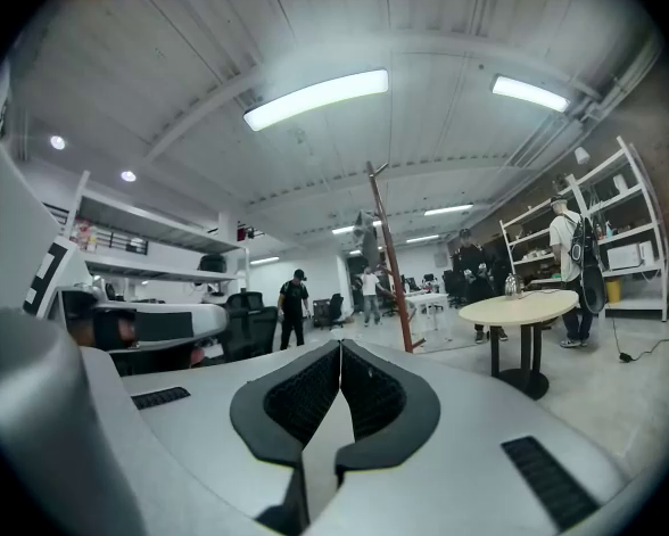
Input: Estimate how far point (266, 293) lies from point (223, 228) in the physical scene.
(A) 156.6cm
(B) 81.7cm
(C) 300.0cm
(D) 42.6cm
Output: (C) 300.0cm
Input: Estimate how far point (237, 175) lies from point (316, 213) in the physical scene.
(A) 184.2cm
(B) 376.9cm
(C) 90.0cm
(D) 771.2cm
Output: (A) 184.2cm
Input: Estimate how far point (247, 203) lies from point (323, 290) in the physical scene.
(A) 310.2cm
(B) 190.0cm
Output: (A) 310.2cm
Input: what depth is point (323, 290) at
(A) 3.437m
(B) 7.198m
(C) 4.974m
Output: (C) 4.974m
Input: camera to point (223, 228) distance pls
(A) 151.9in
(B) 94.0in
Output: (B) 94.0in
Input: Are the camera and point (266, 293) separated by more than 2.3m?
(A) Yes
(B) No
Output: (A) Yes
